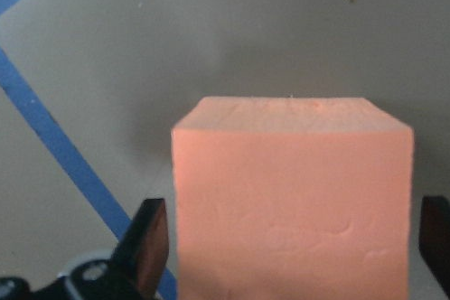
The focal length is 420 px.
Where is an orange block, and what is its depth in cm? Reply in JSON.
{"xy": [293, 186], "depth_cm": 10.8}
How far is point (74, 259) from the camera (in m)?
0.175
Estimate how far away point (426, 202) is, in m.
0.138
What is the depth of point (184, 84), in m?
0.167
